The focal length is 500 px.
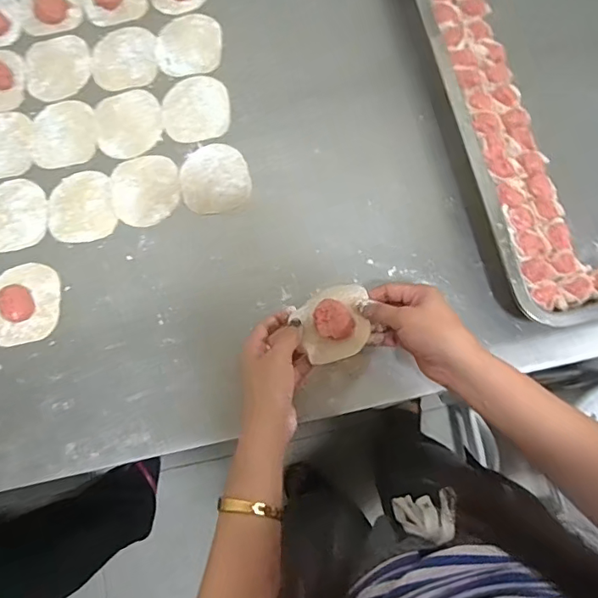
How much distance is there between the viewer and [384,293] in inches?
19.11

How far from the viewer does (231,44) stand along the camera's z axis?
1.965 ft

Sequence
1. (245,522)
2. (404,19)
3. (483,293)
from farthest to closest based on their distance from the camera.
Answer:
1. (404,19)
2. (483,293)
3. (245,522)

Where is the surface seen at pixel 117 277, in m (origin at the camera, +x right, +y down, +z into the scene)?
(-0.198, -0.023, 0.531)

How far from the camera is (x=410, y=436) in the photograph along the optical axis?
1.29m

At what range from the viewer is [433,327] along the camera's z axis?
16.23 inches

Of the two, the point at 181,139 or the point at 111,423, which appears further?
the point at 181,139

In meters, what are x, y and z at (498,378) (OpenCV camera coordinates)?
(0.157, 0.063, 0.399)

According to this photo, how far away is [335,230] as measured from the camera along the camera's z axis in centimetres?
55.2

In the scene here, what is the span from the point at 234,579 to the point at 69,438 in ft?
0.80

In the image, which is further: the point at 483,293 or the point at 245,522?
the point at 483,293

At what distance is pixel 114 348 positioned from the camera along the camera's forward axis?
0.52 metres

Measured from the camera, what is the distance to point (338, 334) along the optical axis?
1.540ft

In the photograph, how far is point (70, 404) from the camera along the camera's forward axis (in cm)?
49.9

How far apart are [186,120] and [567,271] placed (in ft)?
1.46

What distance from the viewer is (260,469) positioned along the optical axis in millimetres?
388

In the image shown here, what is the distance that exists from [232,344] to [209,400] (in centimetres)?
6.2

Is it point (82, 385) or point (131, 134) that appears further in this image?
point (131, 134)

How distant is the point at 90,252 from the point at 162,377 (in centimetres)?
16.3

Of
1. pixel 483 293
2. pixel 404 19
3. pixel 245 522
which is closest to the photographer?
pixel 245 522

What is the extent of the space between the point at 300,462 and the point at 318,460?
0.157ft

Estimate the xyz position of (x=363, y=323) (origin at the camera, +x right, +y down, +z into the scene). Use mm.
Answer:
(61, 24, 478)

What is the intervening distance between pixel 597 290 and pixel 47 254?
22.78 inches
